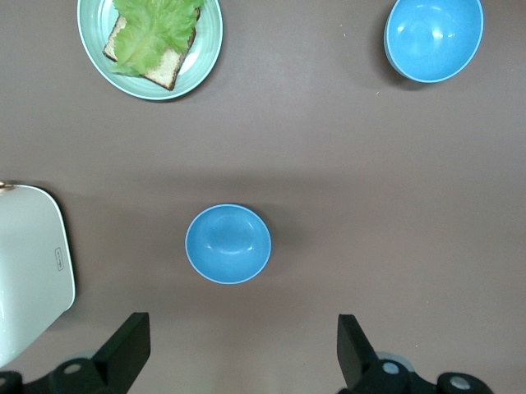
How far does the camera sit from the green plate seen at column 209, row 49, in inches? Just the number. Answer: 18.1
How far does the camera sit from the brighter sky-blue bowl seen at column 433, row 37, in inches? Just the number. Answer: 18.4
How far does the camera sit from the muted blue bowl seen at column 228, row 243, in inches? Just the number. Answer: 21.2
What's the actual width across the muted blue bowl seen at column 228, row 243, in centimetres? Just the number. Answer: 13.6
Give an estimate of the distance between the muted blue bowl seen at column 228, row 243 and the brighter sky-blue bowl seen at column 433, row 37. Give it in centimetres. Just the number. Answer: 44.8
